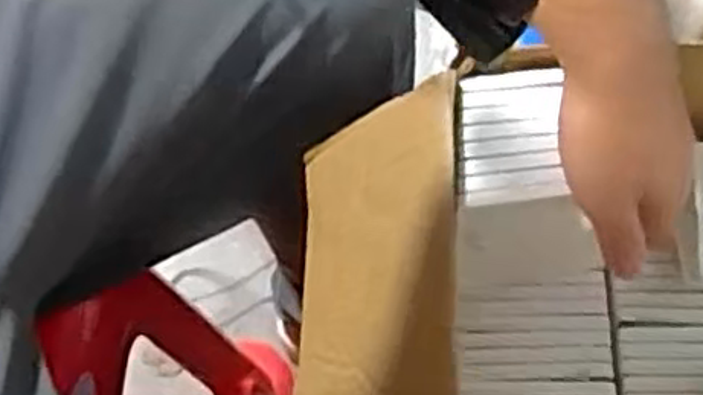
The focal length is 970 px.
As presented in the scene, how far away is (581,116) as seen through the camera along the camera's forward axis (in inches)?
15.51

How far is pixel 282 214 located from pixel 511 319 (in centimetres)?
17.4

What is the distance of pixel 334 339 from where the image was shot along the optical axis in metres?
0.480

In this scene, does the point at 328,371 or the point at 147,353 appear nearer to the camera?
the point at 328,371

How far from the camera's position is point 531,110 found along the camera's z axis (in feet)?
1.560

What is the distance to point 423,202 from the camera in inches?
18.15

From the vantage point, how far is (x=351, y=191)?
0.499 metres

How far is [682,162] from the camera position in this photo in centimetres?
43.6

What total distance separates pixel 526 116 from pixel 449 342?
0.123 meters

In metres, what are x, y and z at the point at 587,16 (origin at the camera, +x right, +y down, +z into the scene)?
(0.090, -0.069, 0.364)

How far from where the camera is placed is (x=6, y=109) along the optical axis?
473 mm

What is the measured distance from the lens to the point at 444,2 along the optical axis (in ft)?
1.374

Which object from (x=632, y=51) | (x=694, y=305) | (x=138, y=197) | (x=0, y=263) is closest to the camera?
(x=632, y=51)

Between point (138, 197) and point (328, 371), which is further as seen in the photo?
point (138, 197)

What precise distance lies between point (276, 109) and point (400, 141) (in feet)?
0.441

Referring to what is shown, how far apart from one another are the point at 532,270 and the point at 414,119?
0.112 metres

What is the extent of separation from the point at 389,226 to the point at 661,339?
6.37 inches

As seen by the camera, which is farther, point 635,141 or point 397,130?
point 397,130

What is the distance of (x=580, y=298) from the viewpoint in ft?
1.682

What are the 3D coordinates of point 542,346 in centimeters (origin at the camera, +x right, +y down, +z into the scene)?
(10.1, 7.9, 50.4)

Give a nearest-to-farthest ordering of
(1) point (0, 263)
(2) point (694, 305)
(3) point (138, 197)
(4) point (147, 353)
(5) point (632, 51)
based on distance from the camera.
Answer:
(5) point (632, 51), (1) point (0, 263), (2) point (694, 305), (3) point (138, 197), (4) point (147, 353)

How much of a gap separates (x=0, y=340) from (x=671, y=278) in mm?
334

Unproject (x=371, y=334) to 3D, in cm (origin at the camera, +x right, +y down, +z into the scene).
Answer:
(1.0, 6.5, 46.1)
